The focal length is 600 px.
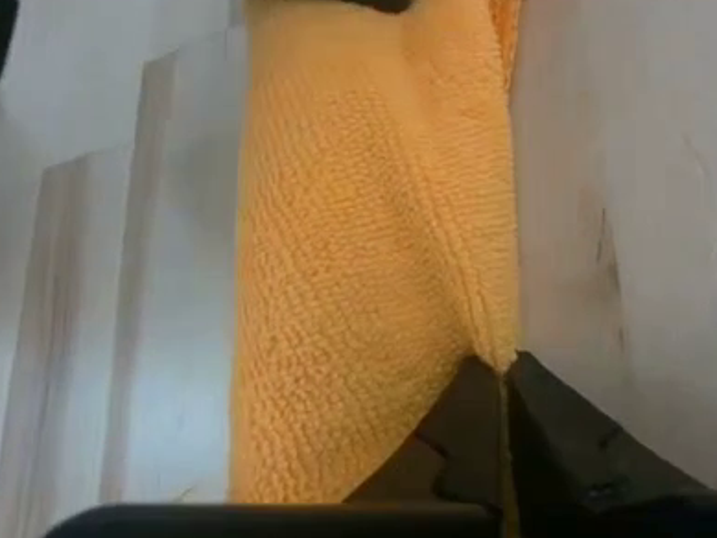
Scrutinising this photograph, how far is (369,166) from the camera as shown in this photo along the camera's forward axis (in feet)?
0.376

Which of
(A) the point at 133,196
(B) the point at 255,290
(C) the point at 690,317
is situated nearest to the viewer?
(C) the point at 690,317

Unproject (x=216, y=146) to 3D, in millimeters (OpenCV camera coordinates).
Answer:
(-37, -32, 163)

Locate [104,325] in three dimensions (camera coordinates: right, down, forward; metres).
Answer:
(-0.068, 0.015, 0.170)

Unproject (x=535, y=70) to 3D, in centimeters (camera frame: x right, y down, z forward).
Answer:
(3.5, -3.9, 11.5)

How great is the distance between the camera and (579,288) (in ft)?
0.339

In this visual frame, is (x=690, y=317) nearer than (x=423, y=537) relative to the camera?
No

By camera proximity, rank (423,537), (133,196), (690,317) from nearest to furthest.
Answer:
1. (423,537)
2. (690,317)
3. (133,196)

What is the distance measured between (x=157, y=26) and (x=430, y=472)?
0.555 feet

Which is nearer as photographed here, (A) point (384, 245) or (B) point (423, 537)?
(B) point (423, 537)

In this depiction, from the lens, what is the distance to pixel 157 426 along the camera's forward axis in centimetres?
15.1

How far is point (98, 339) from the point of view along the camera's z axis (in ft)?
0.557

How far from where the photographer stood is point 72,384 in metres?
0.172

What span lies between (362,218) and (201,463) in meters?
0.070

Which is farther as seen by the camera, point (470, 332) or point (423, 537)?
point (470, 332)

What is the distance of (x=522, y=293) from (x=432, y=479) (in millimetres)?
53

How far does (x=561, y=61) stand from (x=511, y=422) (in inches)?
2.76

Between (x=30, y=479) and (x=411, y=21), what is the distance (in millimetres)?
155

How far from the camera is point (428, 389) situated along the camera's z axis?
103mm

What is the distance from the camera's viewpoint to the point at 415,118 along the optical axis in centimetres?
11.4

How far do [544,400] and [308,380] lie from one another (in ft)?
0.142

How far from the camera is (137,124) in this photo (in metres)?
0.182

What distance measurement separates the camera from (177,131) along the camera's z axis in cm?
17.2
